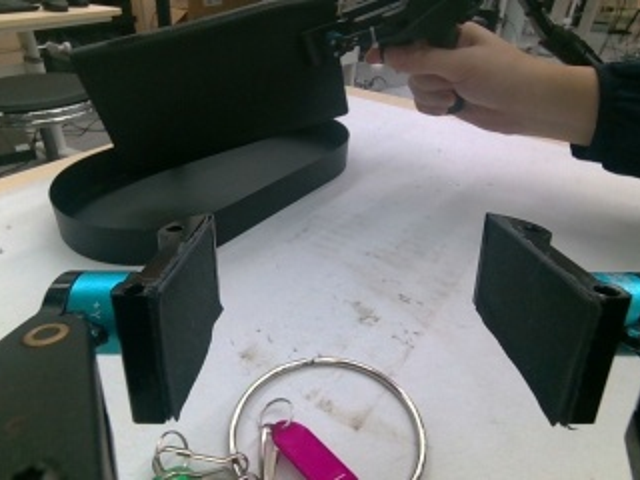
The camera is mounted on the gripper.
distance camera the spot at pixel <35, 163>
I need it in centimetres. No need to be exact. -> 185
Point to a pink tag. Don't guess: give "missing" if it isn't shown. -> <311, 453>
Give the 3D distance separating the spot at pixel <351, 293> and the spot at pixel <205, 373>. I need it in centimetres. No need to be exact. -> 11
